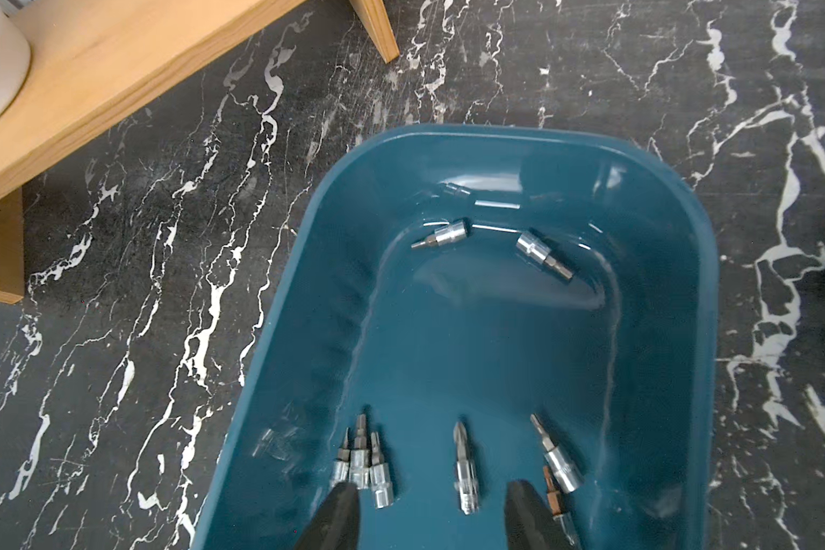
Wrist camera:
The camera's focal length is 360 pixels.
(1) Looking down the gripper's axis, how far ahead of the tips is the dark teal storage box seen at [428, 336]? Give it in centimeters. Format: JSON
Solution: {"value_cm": 11.3}
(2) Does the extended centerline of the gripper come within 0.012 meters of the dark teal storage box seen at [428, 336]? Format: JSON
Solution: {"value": false}
